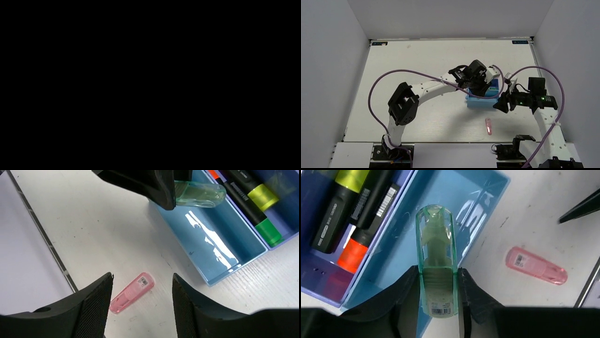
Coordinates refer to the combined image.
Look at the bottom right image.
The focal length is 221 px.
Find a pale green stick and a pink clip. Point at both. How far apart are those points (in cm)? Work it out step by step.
Pale green stick: pixel (435, 256), depth ≈ 13.0 cm
Pink clip: pixel (535, 266), depth ≈ 26.7 cm
Gap across the image ≈ 11.6 cm
Depth gap = 26.7 - 13.0 = 13.7 cm
Total distance = sqrt(gap across the image^2 + depth gap^2) = sqrt(11.6^2 + 13.7^2) = 18.0 cm
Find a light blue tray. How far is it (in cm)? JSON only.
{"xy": [488, 180], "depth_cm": 21.7}
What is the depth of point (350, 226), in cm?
24.1
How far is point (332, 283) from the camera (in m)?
0.203
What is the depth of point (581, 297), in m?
0.296
